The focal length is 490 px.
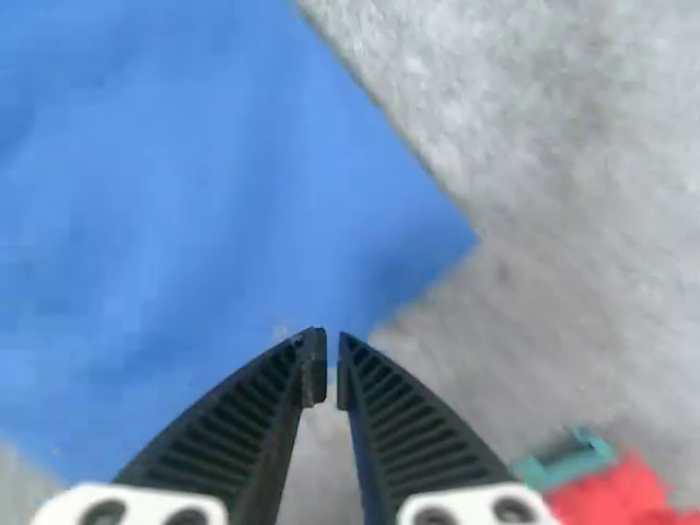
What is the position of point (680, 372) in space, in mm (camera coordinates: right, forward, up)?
(155, 240, -53)

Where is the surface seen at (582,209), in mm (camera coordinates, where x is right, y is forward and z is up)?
(93, 207, 22)

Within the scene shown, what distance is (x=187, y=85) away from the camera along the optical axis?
0.163 meters

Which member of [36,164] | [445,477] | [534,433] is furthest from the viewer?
[534,433]

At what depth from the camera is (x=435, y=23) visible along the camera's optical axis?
0.585ft

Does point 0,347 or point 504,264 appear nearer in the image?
point 0,347

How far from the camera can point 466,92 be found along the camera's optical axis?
18.6 cm

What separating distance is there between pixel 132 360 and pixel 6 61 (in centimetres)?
10.3

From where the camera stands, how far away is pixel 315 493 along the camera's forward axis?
0.204 meters

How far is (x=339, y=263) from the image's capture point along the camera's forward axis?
7.37 inches

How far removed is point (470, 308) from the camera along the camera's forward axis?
20.5 cm

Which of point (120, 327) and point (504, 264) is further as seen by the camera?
point (504, 264)

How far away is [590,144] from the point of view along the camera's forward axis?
0.202 meters

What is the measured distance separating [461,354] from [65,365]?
14.9 cm

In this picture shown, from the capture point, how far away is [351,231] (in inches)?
7.32

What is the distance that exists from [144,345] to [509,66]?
16.9 cm

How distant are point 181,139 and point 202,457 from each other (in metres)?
0.114

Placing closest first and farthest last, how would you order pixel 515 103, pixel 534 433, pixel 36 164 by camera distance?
pixel 36 164 → pixel 515 103 → pixel 534 433

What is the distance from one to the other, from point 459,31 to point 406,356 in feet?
0.413

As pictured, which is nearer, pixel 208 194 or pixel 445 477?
pixel 445 477

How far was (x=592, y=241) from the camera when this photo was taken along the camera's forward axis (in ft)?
0.695

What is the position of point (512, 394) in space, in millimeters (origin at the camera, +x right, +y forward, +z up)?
(67, 218, -58)

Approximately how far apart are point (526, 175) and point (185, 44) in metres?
0.134
